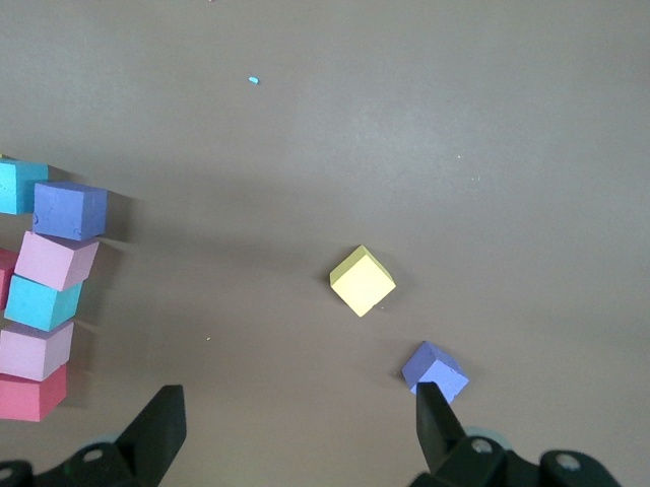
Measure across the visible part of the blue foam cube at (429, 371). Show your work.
True span ≈ 7.7 cm
Edges: (412, 357), (456, 394)
Apparent span = √((456 - 412)² + (394 - 357)²) = 57 px
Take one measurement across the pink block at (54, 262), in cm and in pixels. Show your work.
True span ≈ 6.5 cm
Edges: (47, 286), (62, 238)
Apparent span = √((62 - 47)² + (286 - 238)²) = 50 px
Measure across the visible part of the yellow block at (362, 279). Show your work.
True span ≈ 6.5 cm
Edges: (342, 298), (380, 264)
Apparent span = √((380 - 342)² + (298 - 264)²) = 51 px
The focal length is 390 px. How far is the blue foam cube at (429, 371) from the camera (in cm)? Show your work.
Distance = focal length × true span / apparent span = 390 × 7.7 / 57 = 52.7 cm
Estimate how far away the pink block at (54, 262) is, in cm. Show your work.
Distance = focal length × true span / apparent span = 390 × 6.5 / 50 = 50.7 cm
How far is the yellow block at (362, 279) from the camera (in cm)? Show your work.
Distance = focal length × true span / apparent span = 390 × 6.5 / 51 = 49.7 cm
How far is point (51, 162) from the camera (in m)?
0.523
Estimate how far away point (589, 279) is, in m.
0.568
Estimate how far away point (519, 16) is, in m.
0.494
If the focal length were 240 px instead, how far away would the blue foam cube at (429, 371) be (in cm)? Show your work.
Distance = focal length × true span / apparent span = 240 × 7.7 / 57 = 32.4 cm
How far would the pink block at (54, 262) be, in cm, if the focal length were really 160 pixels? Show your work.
Distance = focal length × true span / apparent span = 160 × 6.5 / 50 = 20.8 cm
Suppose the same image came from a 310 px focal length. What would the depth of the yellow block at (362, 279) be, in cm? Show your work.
Distance = focal length × true span / apparent span = 310 × 6.5 / 51 = 39.5 cm
